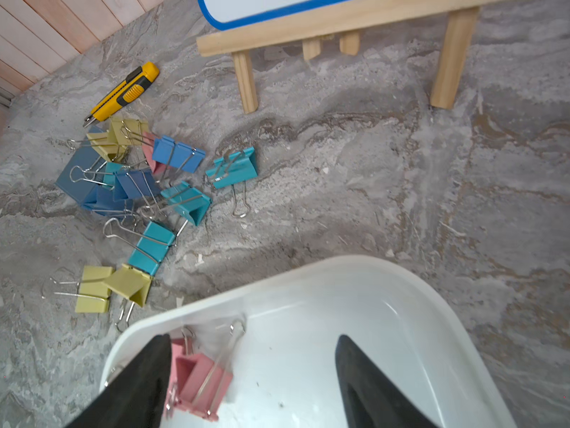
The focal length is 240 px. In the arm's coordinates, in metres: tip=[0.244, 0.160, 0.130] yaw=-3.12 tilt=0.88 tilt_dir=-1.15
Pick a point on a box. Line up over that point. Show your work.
Box: at (331, 315)
Spot straight below the gripper: (314, 322)
Gap right in the picture ~ 0.014 m
Gap up in the picture ~ 0.006 m
Picture right, in the arm's axes = (cos(yaw), sin(yaw)) = (cos(-3.12), sin(-3.12)) = (-1.000, -0.022)
Picture up, in the arm's axes = (-sin(yaw), cos(yaw)) = (0.022, -1.000)
Move = gap right * picture right + gap up * picture up = 0.014 * (-1.000, -0.022) + 0.006 * (0.022, -1.000) = (-0.014, -0.006) m
Target = tip + move = (0.244, 0.160) + (-0.014, -0.006) = (0.230, 0.154) m
Length of the move = sqrt((-0.014)**2 + (-0.006)**2) = 0.015 m
Lined up to begin with (within 0.02 m)? 0.015 < 0.02, so yes
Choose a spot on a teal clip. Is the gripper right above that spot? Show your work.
Teal clip: at (233, 168)
Spot straight below the gripper: (314, 322)
Gap right in the picture ~ -0.070 m
Gap up in the picture ~ 0.138 m
Picture right, in the arm's axes = (cos(yaw), sin(yaw)) = (cos(-3.12), sin(-3.12)) = (-1.000, -0.022)
Picture up, in the arm's axes = (-sin(yaw), cos(yaw)) = (0.022, -1.000)
Move = gap right * picture right + gap up * picture up = -0.070 * (-1.000, -0.022) + 0.138 * (0.022, -1.000) = (0.073, -0.136) m
Target = tip + move = (0.244, 0.160) + (0.073, -0.136) = (0.317, 0.024) m
Length of the move = sqrt(0.073**2 + (-0.136)**2) = 0.154 m
Lined up (within 0.02 m)? 0.154 >= 0.02, so no
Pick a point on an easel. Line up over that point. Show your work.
Easel: at (246, 74)
Spot straight below the gripper: (314, 322)
Gap right in the picture ~ -0.044 m
Gap up in the picture ~ 0.221 m
Picture right, in the arm's axes = (cos(yaw), sin(yaw)) = (cos(-3.12), sin(-3.12)) = (-1.000, -0.022)
Picture up, in the arm's axes = (-sin(yaw), cos(yaw)) = (0.022, -1.000)
Move = gap right * picture right + gap up * picture up = -0.044 * (-1.000, -0.022) + 0.221 * (0.022, -1.000) = (0.049, -0.220) m
Target = tip + move = (0.244, 0.160) + (0.049, -0.220) = (0.293, -0.060) m
Length of the move = sqrt(0.049**2 + (-0.220)**2) = 0.225 m
Lined up to begin with (within 0.02 m)? 0.225 >= 0.02, so no
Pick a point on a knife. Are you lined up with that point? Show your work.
Knife: at (124, 93)
Spot straight below the gripper: (314, 322)
Gap right in the picture ~ -0.273 m
Gap up in the picture ~ 0.304 m
Picture right, in the arm's axes = (cos(yaw), sin(yaw)) = (cos(-3.12), sin(-3.12)) = (-1.000, -0.022)
Picture up, in the arm's axes = (-sin(yaw), cos(yaw)) = (0.022, -1.000)
Move = gap right * picture right + gap up * picture up = -0.273 * (-1.000, -0.022) + 0.304 * (0.022, -1.000) = (0.280, -0.298) m
Target = tip + move = (0.244, 0.160) + (0.280, -0.298) = (0.524, -0.138) m
Length of the move = sqrt(0.280**2 + (-0.298)**2) = 0.409 m
Lined up (within 0.02 m)? 0.409 >= 0.02, so no
